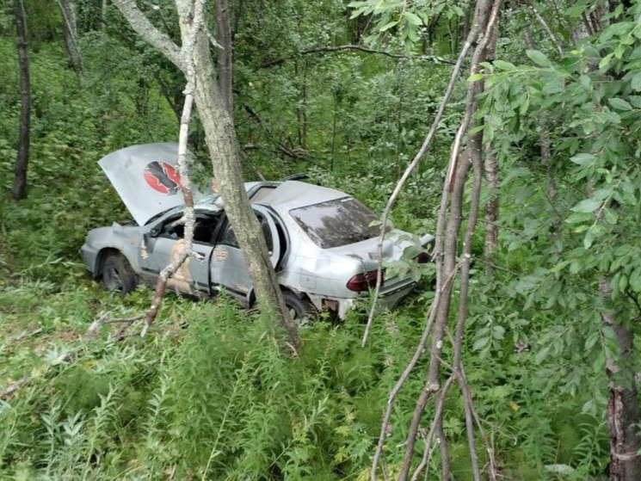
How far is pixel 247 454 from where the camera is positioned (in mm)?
4434

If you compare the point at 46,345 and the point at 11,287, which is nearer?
the point at 46,345

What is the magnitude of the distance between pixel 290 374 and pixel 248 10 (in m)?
7.10

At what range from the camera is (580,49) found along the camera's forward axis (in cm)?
262

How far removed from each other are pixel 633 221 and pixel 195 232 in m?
5.80

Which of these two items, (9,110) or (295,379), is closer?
(295,379)

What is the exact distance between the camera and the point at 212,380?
489 cm

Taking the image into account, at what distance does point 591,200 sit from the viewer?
7.73ft

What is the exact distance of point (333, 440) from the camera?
478cm

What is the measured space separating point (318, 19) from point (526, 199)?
940 centimetres

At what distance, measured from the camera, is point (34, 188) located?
10863mm

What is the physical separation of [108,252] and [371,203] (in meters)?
3.86

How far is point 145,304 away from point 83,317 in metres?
1.12

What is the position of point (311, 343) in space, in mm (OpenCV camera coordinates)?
(-78, 937, 5848)

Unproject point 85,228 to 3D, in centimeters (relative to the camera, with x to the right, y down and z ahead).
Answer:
(-362, -19, 994)

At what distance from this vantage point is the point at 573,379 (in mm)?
3415

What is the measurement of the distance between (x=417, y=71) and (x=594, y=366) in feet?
28.6

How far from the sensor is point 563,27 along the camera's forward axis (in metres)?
4.05

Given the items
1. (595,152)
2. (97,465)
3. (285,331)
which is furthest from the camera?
(285,331)

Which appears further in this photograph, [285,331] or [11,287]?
[11,287]

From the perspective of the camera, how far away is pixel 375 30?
355 centimetres

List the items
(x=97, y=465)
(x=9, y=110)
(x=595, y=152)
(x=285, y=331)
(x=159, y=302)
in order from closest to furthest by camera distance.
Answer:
(x=595, y=152), (x=159, y=302), (x=97, y=465), (x=285, y=331), (x=9, y=110)

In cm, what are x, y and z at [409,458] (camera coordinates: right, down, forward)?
(29, 69, 205)
